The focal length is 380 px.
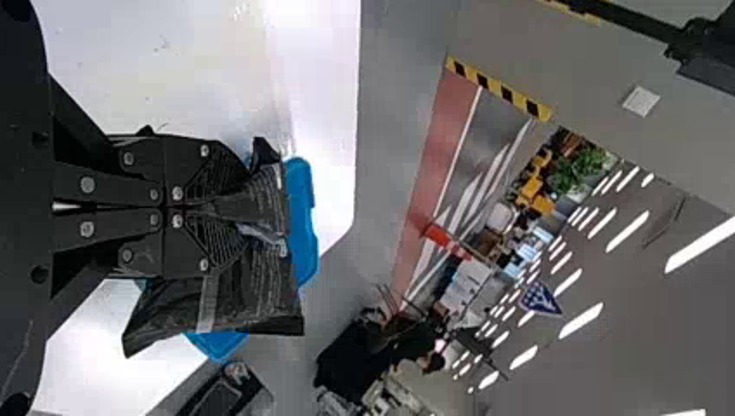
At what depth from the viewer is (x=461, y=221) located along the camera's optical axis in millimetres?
7156

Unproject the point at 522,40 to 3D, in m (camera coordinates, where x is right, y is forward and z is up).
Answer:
(0.907, 2.185, 0.975)

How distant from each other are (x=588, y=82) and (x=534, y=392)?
4899mm

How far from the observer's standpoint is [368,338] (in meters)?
4.75

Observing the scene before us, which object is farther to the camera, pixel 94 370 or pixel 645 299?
pixel 645 299

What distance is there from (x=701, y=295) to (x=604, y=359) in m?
1.32

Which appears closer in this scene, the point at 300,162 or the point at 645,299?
the point at 300,162

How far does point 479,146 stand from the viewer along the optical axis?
495.4 centimetres

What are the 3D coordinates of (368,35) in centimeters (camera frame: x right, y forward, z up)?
(0.2, 182.0, 83.4)

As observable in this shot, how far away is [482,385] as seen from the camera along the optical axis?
296.84 inches

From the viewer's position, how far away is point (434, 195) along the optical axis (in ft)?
15.17

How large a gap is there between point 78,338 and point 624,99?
2433 mm

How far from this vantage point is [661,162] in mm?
2051

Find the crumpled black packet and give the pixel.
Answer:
[260,290]

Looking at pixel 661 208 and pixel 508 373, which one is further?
pixel 508 373

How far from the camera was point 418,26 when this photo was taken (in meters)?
2.12

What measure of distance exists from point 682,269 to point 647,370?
1311 mm

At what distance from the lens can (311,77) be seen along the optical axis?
1.657 feet
